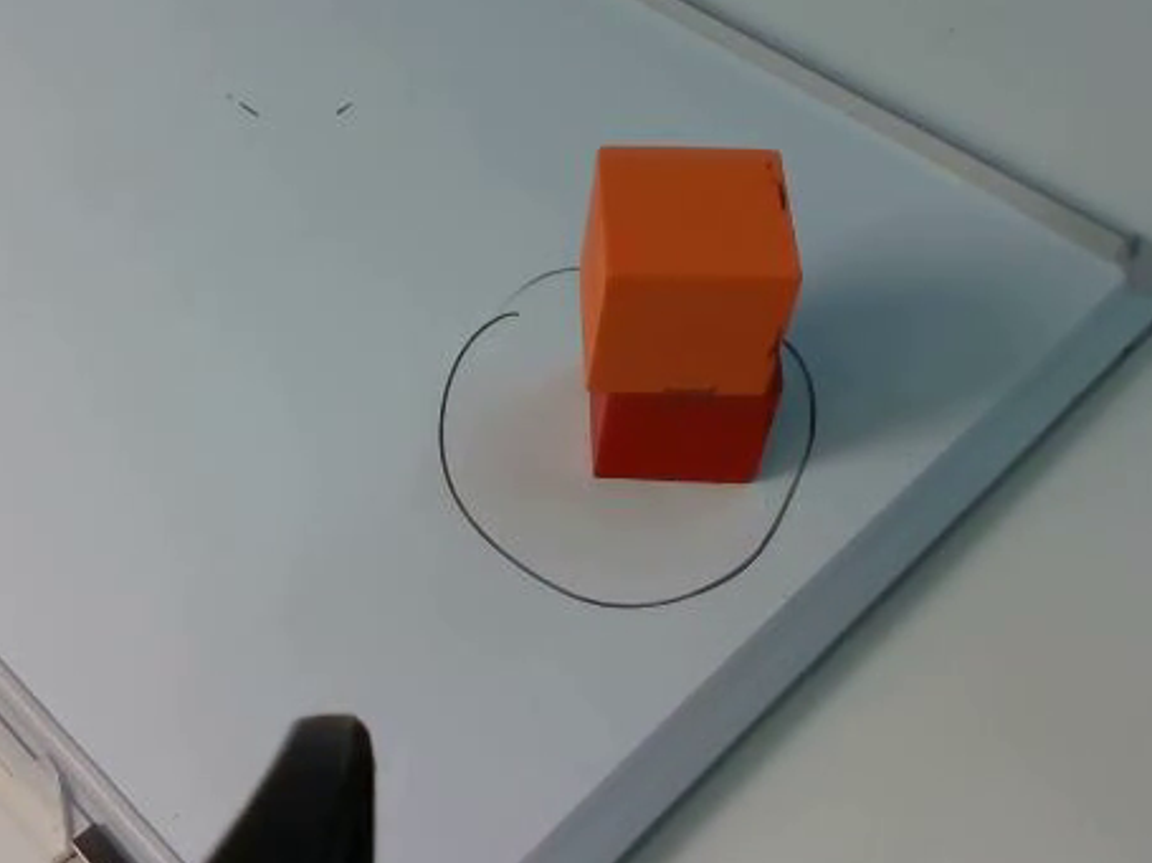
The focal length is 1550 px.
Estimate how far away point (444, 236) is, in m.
0.549
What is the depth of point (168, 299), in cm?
52.8
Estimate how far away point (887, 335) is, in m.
0.521
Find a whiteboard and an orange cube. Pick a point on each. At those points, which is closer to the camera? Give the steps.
Whiteboard: at (102, 137), depth ≈ 58.2 cm
Orange cube: at (687, 264), depth ≈ 40.2 cm
Comparison: 40.2 < 58.2
Answer: orange cube
